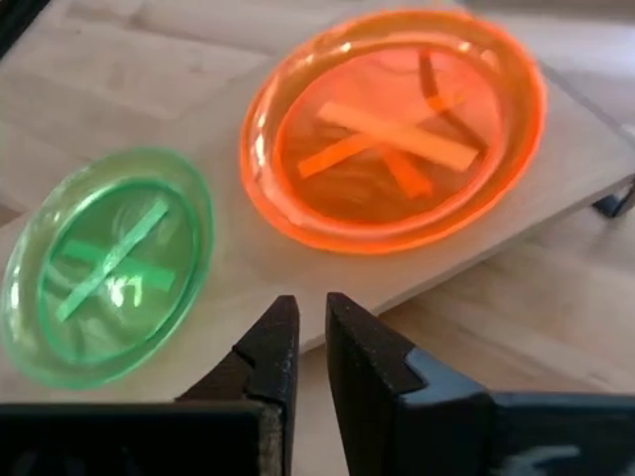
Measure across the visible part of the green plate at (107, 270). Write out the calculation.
True size ≈ 16.8 cm
Edges: (26, 372), (189, 165)
Apparent size = sqrt((189 - 26)^2 + (372 - 165)^2) = 263 px
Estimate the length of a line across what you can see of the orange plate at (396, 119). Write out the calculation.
True size ≈ 15.8 cm
Edges: (242, 132), (541, 132)
Apparent size = 541 - 242 = 299 px
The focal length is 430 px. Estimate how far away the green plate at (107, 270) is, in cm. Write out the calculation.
Depth = focal length * true size / apparent size = 430 * 16.8 / 263 = 27.5 cm
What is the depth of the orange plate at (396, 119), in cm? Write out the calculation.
Depth = focal length * true size / apparent size = 430 * 15.8 / 299 = 22.7 cm
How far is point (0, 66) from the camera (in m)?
0.559
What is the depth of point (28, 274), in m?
0.297
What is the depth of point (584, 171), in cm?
19.8
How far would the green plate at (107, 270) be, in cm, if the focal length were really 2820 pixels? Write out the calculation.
Depth = focal length * true size / apparent size = 2820 * 16.8 / 263 = 180.1 cm
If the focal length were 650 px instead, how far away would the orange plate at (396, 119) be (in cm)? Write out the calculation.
Depth = focal length * true size / apparent size = 650 * 15.8 / 299 = 34.3 cm
